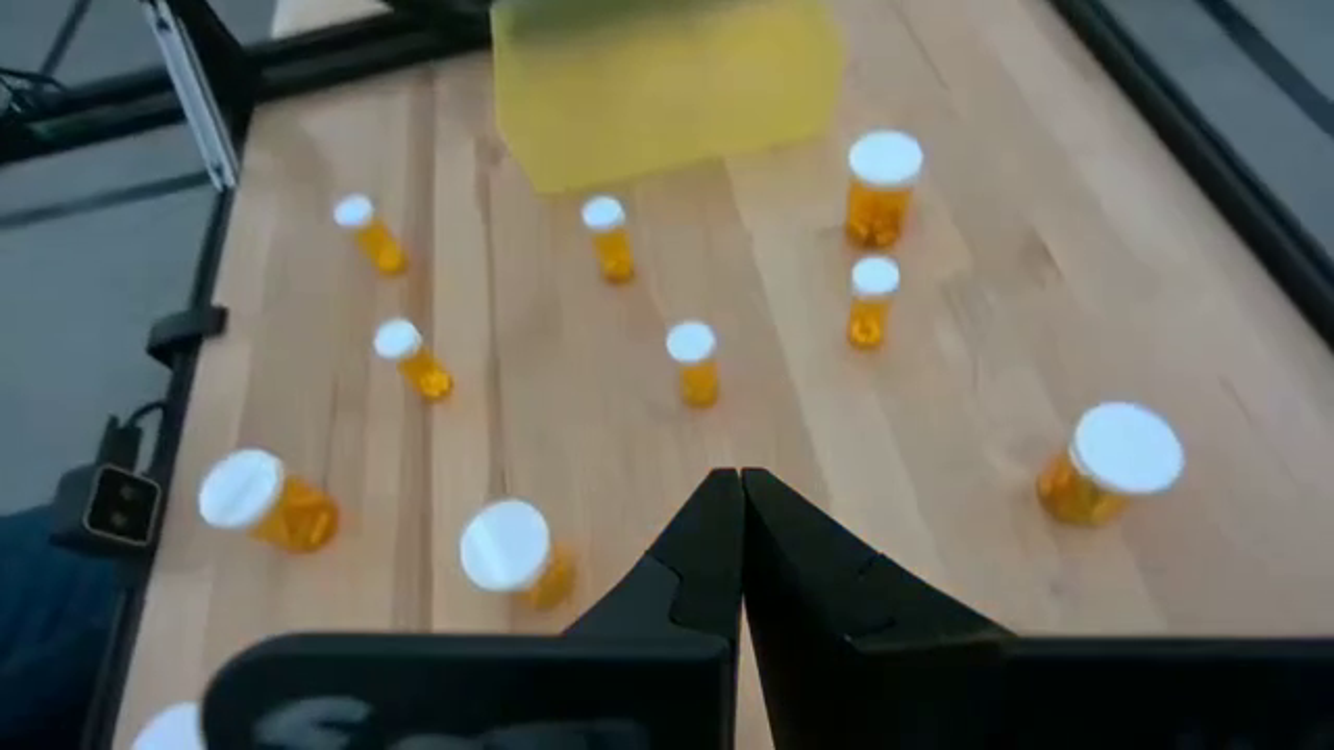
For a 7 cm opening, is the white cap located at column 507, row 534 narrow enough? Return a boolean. true
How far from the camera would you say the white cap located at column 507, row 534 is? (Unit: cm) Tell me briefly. Estimated at 32.9 cm.
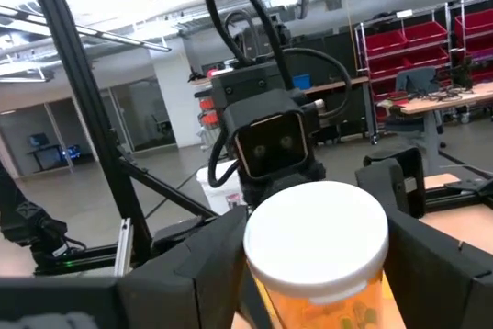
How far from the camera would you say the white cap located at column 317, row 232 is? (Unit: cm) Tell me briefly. Estimated at 8.8 cm.
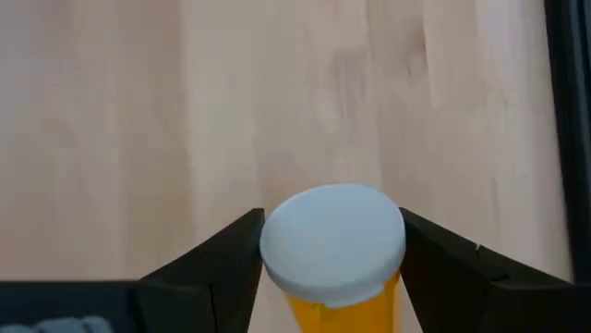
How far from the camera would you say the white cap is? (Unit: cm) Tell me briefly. Estimated at 8.2 cm.
